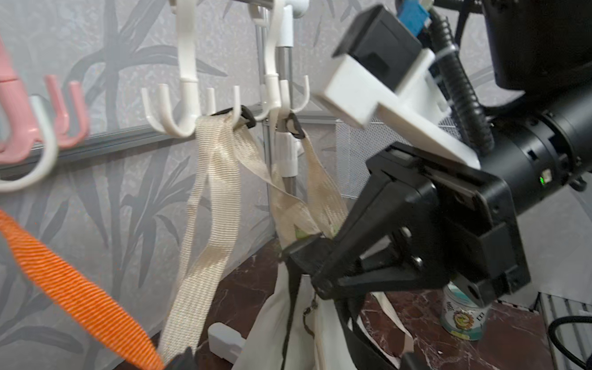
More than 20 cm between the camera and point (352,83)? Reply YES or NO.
NO
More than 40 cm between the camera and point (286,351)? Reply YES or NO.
NO
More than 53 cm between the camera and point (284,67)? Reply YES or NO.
NO
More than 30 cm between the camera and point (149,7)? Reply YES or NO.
YES
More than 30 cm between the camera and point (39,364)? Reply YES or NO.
YES
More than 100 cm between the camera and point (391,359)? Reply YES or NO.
NO
